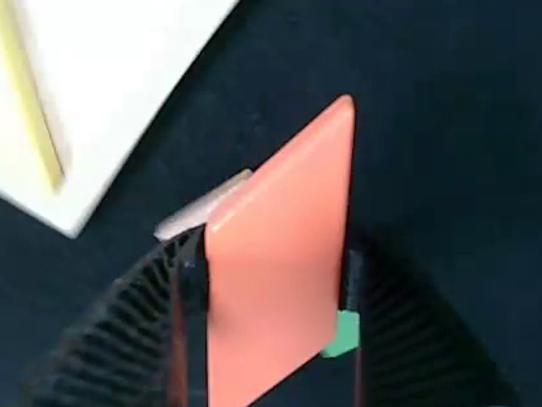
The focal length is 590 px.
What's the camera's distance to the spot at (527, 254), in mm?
185 mm.
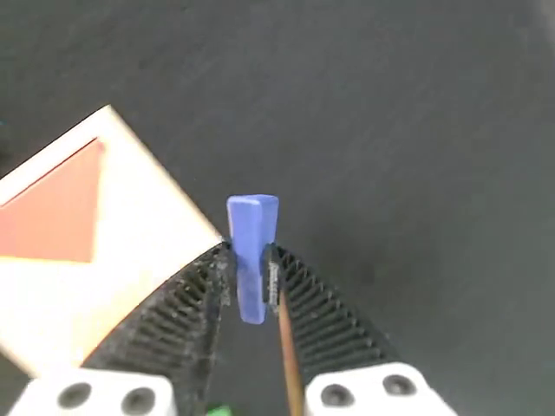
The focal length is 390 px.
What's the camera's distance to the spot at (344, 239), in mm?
264 mm.
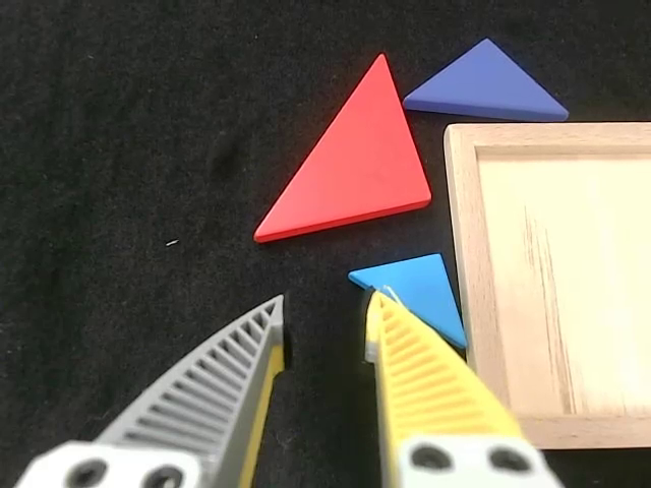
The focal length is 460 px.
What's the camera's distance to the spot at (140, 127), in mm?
186 mm.
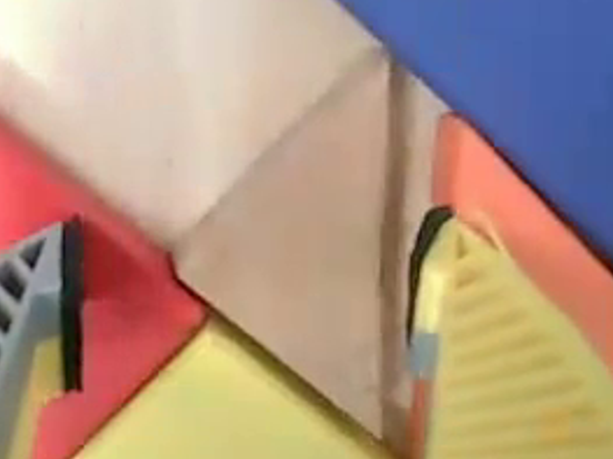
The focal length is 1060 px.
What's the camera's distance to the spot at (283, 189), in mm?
137 mm.
